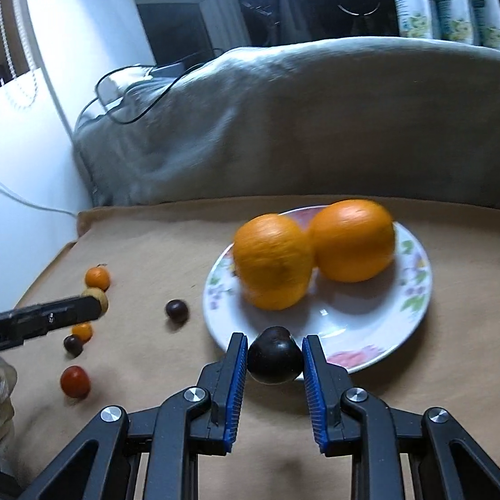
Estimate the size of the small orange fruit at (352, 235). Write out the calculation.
Physical span ≈ 6.2 cm
Opposite edges: (343, 201), (364, 280)
Apparent span = √((364 - 343)² + (280 - 201)²) = 82 px
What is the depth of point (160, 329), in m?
0.248
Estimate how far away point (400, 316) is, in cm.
17.2
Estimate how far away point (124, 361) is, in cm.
22.9
